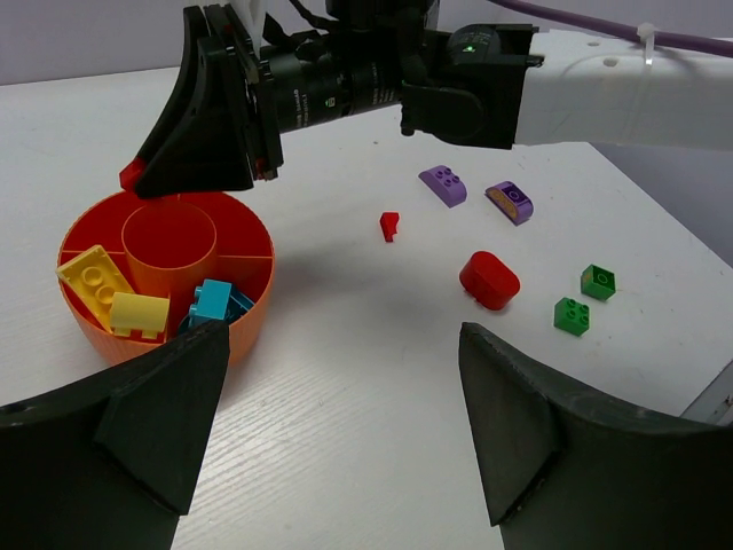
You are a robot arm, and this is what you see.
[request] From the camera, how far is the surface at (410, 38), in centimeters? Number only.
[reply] 26.9
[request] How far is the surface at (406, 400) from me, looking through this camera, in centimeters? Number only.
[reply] 41.3
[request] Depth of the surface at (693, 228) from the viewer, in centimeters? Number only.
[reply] 72.6
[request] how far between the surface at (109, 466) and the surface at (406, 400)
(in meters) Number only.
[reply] 0.353
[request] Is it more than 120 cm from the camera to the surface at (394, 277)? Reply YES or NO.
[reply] NO
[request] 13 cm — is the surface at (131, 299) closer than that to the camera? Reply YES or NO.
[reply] NO
